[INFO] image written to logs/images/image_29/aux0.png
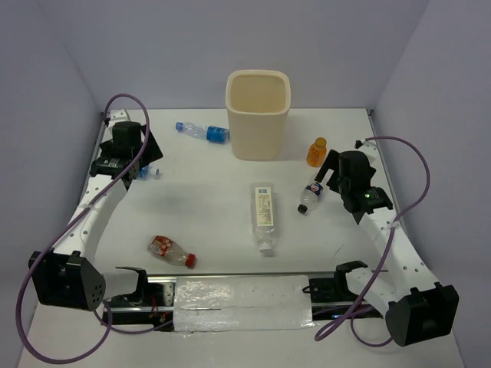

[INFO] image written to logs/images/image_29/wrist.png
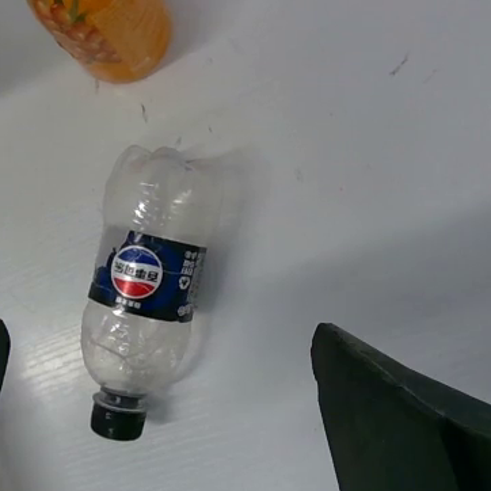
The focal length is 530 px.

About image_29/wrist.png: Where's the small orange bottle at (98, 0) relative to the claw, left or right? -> left
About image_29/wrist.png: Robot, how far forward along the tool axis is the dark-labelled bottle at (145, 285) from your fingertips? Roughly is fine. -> 0.08 m
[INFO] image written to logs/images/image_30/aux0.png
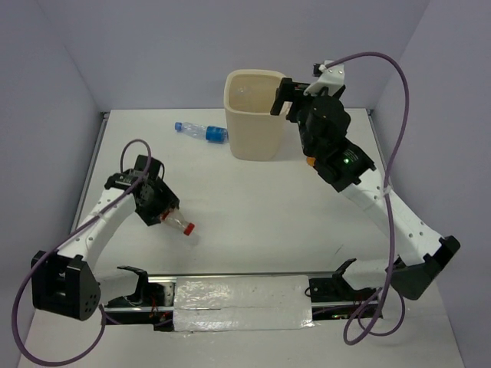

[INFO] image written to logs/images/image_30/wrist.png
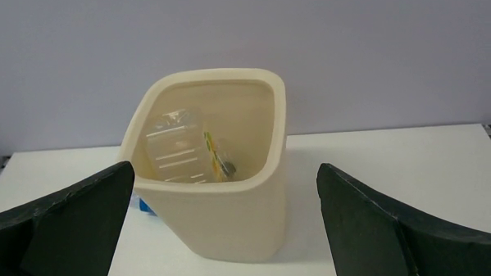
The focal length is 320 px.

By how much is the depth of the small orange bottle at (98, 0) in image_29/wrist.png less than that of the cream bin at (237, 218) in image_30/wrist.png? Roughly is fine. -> 0.14 m
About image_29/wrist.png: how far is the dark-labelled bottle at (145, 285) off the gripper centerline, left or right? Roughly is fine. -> 0.01 m to the left
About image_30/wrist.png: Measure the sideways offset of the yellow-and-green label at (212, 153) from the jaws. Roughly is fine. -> 0.03 m to the left
